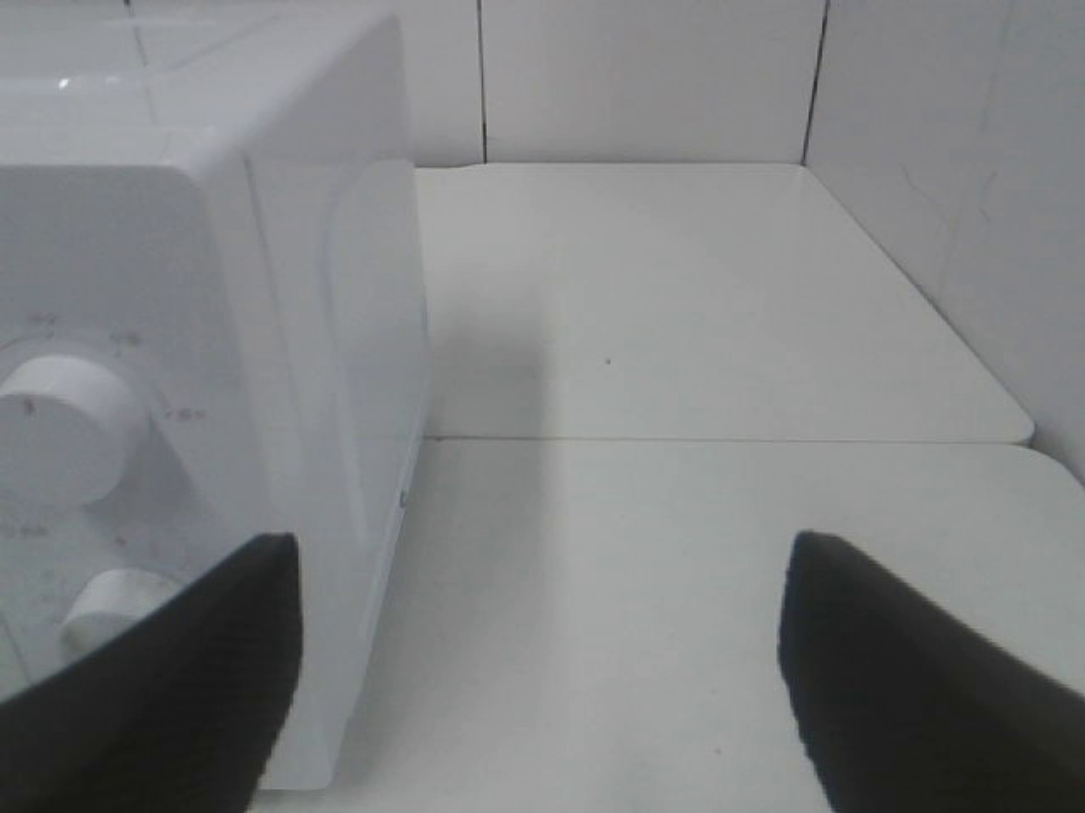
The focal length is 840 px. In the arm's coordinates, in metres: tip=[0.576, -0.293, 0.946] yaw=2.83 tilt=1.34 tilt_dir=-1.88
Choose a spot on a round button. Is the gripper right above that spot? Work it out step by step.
Round button: pixel (73, 422)
Going straight down, the gripper lands: below the image
Error right in the image ≈ -0.113 m
Error up in the image ≈ 0.086 m
Image right, in the arm's axes = (cos(yaw), sin(yaw)) = (cos(2.83), sin(2.83)) = (-0.952, 0.307)
Image up, in the arm's axes = (-sin(yaw), cos(yaw)) = (-0.307, -0.952)
Move = error right · image right + error up · image up = -0.113 · (-0.952, 0.307) + 0.086 · (-0.307, -0.952) = (0.081, -0.117) m
Target = tip + move = (0.576, -0.293) + (0.081, -0.117) = (0.657, -0.410) m
Distance to move = √(0.081² + (-0.117)²) = 0.142 m
Lined up (within 0.02 m)? 0.142 ≥ 0.02, so no
